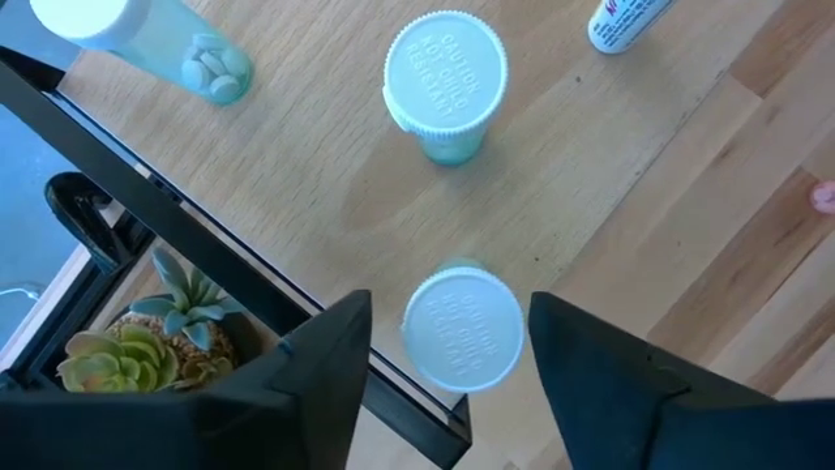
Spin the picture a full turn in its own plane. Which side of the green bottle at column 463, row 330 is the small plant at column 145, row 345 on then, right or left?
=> Left
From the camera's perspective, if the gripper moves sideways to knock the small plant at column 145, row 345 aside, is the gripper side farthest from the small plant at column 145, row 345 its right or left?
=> Right
